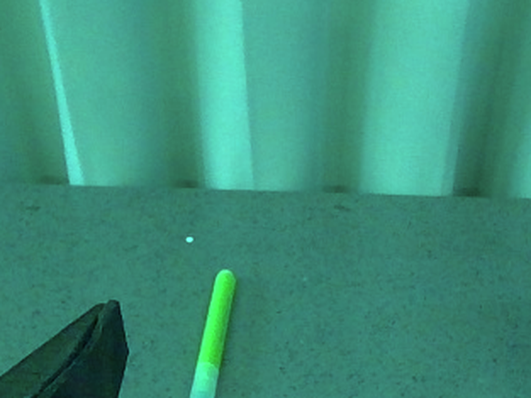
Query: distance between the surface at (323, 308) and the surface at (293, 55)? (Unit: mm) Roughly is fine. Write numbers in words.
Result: Two hundred twenty millimetres.
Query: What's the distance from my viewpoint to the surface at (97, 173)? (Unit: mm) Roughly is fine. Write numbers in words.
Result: Six hundred sixty-six millimetres.
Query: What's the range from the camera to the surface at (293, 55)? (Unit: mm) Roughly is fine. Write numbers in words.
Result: Five hundred eighty-one millimetres.
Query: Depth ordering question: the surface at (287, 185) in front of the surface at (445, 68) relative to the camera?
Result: No.
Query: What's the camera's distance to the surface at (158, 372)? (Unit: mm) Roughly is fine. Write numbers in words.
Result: Four hundred sixty-two millimetres.
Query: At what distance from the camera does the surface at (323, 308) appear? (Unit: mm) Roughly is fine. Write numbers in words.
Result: Five hundred nine millimetres.
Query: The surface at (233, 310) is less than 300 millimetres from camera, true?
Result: No.
